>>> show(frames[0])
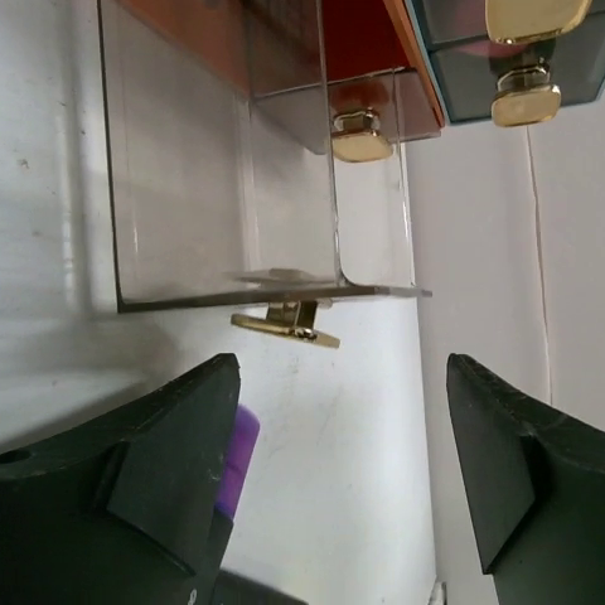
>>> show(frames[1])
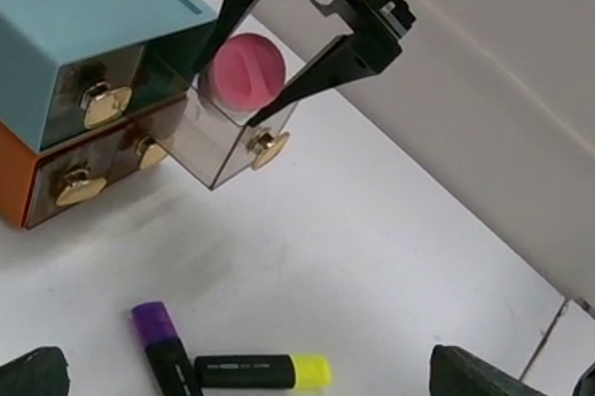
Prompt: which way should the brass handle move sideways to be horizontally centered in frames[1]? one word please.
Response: right

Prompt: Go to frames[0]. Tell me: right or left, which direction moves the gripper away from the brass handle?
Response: left

